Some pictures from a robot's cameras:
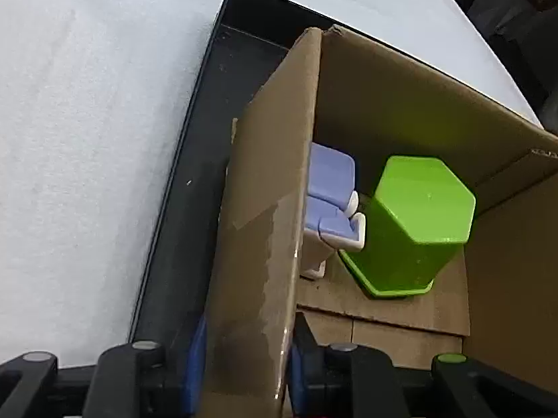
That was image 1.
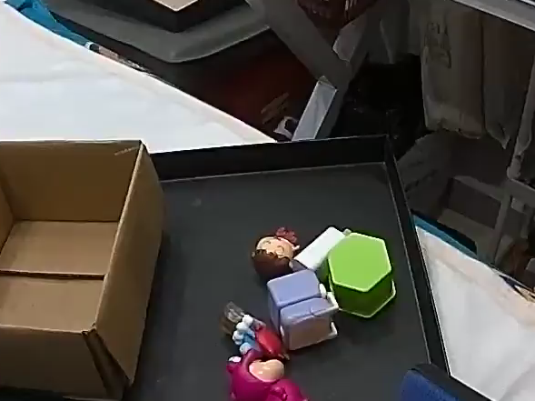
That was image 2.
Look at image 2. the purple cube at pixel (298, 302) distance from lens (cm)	49.1
